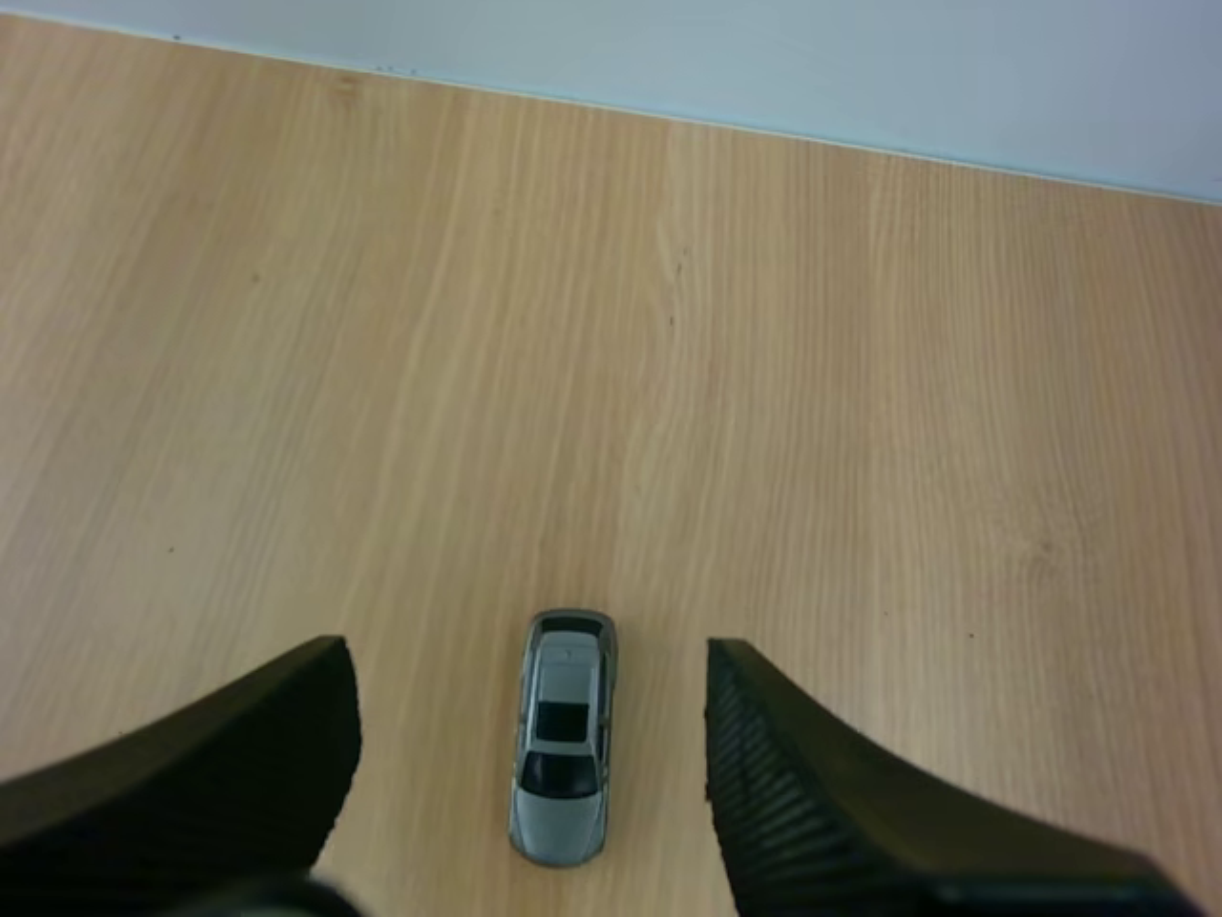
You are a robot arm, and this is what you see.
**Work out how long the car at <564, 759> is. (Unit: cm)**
My estimate is 6.6 cm.

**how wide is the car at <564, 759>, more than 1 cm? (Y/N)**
Y

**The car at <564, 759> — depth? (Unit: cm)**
Its depth is about 19.4 cm.

